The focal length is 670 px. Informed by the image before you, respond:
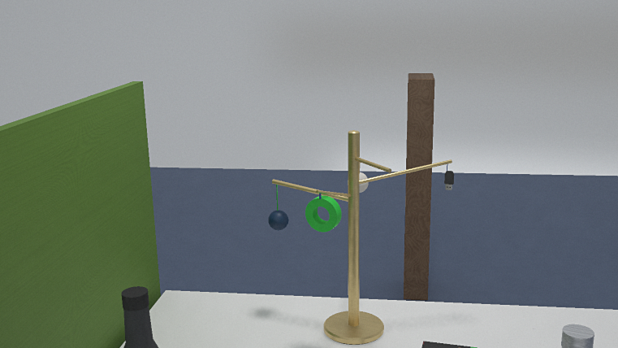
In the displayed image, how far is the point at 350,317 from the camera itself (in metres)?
1.287

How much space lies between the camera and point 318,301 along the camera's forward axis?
1429 mm

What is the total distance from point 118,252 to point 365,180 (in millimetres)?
489

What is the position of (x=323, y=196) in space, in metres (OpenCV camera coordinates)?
(0.026, 0.039, 1.175)

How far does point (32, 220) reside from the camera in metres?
0.984

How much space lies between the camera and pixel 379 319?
1.316 metres

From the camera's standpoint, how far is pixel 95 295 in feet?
3.908

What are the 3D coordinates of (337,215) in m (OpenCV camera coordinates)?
(0.049, 0.071, 1.159)

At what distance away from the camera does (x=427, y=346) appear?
1008 mm

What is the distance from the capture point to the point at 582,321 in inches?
51.96

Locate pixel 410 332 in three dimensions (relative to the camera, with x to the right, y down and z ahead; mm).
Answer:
(195, 303, 1292)

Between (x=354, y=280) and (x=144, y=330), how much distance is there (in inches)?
21.84

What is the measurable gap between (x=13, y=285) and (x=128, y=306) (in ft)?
0.865

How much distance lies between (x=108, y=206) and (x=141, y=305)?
503 millimetres

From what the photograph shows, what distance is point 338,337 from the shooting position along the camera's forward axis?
4.116 feet

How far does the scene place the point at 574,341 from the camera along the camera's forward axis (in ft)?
2.174

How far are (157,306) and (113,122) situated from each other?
16.21 inches
